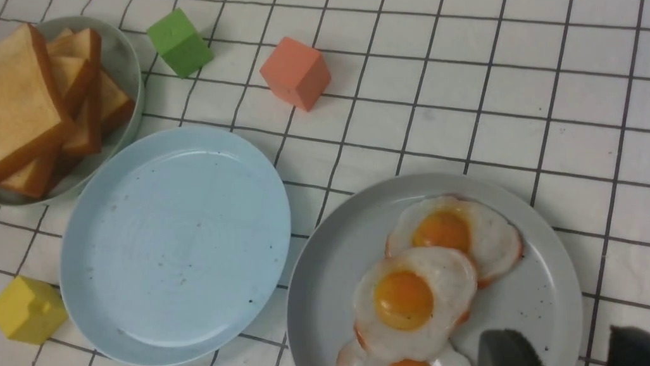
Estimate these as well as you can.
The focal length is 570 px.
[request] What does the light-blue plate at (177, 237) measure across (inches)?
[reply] 7.3 inches
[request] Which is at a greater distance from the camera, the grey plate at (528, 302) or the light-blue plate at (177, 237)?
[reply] the light-blue plate
